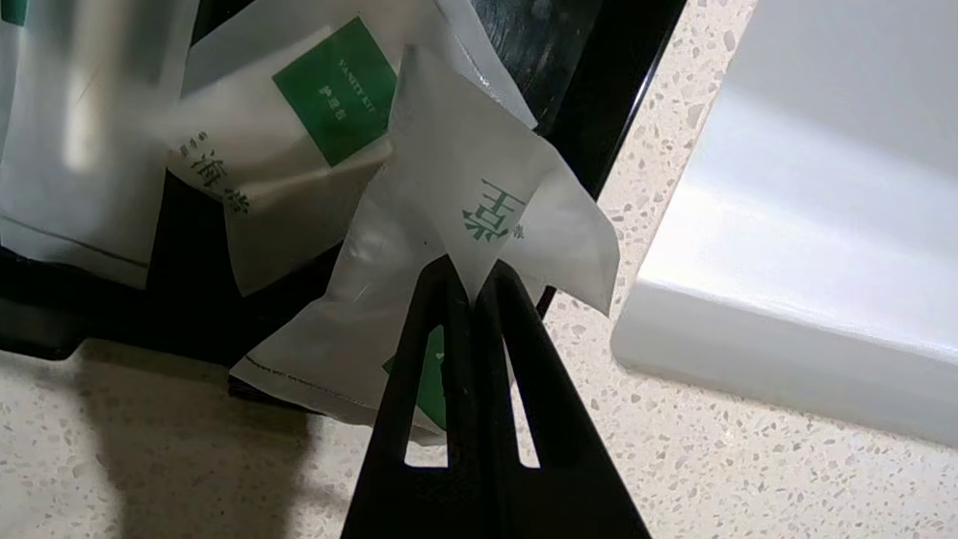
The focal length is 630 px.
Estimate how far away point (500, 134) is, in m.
0.12
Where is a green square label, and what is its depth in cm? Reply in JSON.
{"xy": [339, 82], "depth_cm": 16.8}
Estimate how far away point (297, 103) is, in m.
0.17
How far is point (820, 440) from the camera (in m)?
0.26
